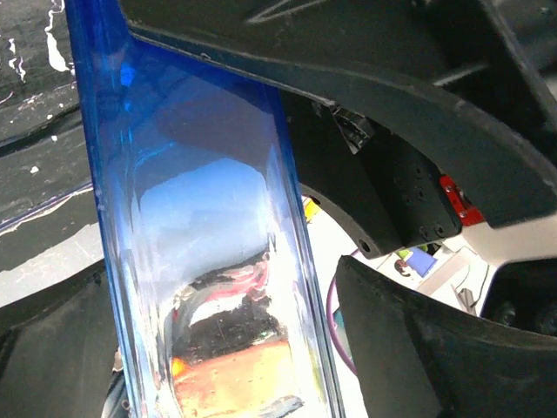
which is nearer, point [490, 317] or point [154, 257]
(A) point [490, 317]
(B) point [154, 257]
B
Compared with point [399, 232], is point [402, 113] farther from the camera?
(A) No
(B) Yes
A
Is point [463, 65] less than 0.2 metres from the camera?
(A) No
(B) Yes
B
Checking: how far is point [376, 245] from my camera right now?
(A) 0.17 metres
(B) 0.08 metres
A
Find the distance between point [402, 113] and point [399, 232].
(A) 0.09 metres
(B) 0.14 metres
A
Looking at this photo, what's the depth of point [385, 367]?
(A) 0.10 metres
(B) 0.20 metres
A
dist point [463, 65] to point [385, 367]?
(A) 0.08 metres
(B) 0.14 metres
A
